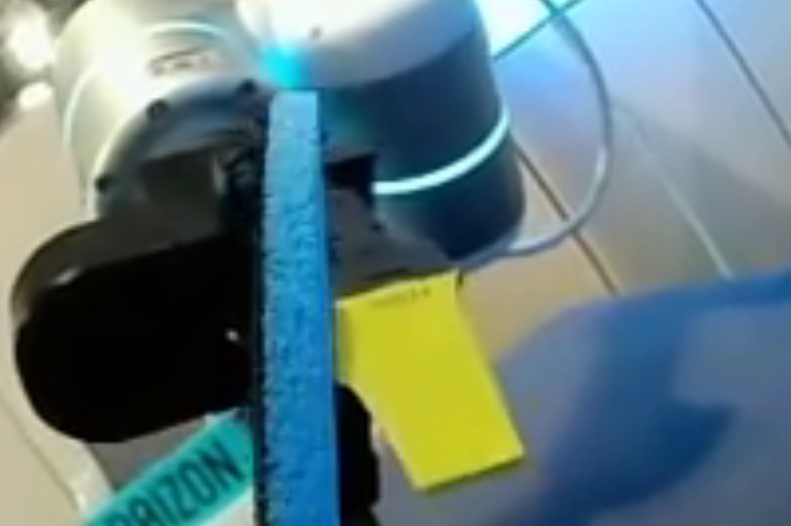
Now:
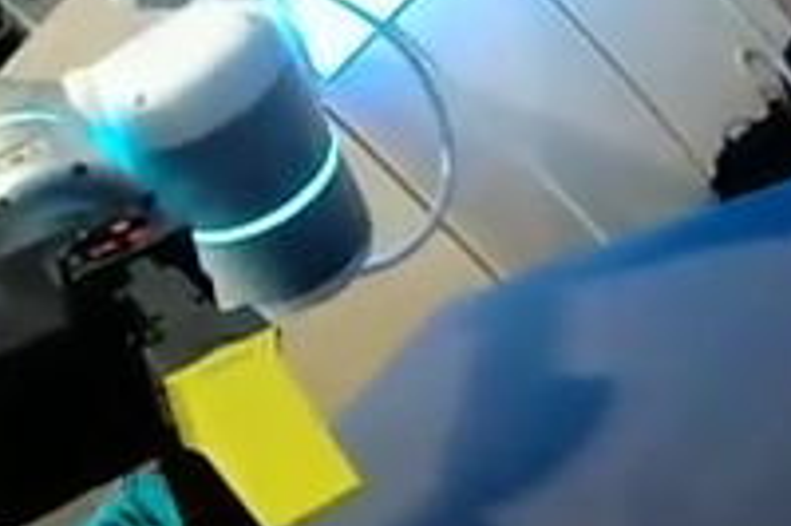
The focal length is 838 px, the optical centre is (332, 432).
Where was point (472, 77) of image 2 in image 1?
[630, 85]
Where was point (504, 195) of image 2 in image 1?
[639, 211]
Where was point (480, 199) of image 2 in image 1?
[617, 210]
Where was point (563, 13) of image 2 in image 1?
[724, 42]
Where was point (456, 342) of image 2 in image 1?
[577, 347]
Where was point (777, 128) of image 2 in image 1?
out of view
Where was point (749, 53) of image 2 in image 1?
out of view
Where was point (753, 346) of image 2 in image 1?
out of view
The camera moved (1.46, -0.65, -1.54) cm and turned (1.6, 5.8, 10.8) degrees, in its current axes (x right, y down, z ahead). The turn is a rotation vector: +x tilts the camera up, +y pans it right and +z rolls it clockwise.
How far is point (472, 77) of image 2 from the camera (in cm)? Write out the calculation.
Same point in image 1: (630, 85)
Lens distortion: too large to triangulate
Depth ≈ 222.1 cm
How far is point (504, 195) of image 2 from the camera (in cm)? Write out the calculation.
Same point in image 1: (639, 211)
Lens distortion: too large to triangulate
Depth ≈ 224.4 cm
